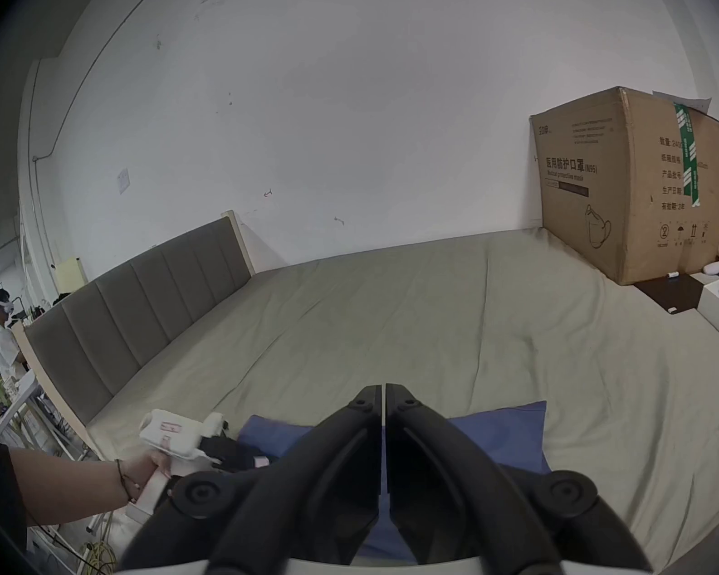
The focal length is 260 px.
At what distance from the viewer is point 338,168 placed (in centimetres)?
107.0

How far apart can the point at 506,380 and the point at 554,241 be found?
2.362 ft

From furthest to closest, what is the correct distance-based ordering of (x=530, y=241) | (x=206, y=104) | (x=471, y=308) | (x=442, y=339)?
(x=206, y=104) > (x=530, y=241) > (x=471, y=308) > (x=442, y=339)

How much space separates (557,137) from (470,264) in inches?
22.78

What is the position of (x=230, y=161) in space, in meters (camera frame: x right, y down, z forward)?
(-0.695, -0.657, 1.158)

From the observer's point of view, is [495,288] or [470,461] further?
[495,288]

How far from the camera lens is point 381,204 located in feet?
3.622

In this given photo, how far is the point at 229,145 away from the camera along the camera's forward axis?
1.117m

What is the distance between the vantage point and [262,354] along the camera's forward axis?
603mm

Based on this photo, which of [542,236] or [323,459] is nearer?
[323,459]

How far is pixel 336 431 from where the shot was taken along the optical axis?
0.075m

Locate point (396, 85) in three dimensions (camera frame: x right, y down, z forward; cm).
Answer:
(13.6, -84.1, 84.8)

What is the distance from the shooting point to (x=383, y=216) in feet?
3.690

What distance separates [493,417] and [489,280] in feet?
1.417

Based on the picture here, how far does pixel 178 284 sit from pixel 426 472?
1152 mm

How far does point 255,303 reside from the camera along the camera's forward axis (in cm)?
95.9

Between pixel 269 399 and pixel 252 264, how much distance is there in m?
1.107

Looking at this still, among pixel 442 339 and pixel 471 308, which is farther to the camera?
pixel 471 308

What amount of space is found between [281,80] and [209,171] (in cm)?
63.6

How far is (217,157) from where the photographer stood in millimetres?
1161

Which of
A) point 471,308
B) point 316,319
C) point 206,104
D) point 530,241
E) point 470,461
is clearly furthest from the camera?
point 206,104

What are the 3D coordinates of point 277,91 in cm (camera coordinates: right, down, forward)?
(-40.6, -91.7, 94.9)

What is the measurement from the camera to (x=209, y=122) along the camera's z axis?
1075mm
